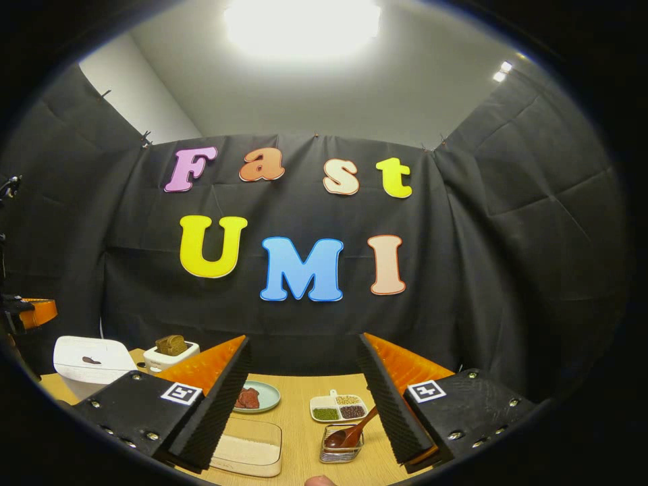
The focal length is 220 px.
Question: How far does the spot at pixel <293, 242> lie from the point of view of this shot? Use a full sentence.
Answer: The z-distance from the camera to the spot at pixel <293, 242> is 0.963 m.

Question: please estimate depth for the spot at pixel <178, 122>
Use a full sentence.
Answer: The spot at pixel <178, 122> has a depth from the camera of 1.766 m.

Question: I need to know which is nearer the camera, the spot at pixel <256, 314> or the spot at pixel <267, 389>. Use a full sentence.
Answer: Depth-wise, of the spot at pixel <256, 314> and the spot at pixel <267, 389>, the nearer is the spot at pixel <267, 389>.

Question: Identify the one closer to the camera: the spot at pixel <356, 380> or the spot at pixel <430, 115>. Use a full sentence.
Answer: Comparing how far the spot at pixel <356, 380> and the spot at pixel <430, 115> are from the camera, the nearer is the spot at pixel <356, 380>.

Question: Please report the distance between the lens and the spot at pixel <354, 109>. Use a full sentence.
Answer: The image puts the spot at pixel <354, 109> at a depth of 2.005 m.

Question: How far is the spot at pixel <354, 109> from the spot at pixel <356, 380>? Use a full sentence.
Answer: The distance from the spot at pixel <354, 109> to the spot at pixel <356, 380> is 2.655 m.

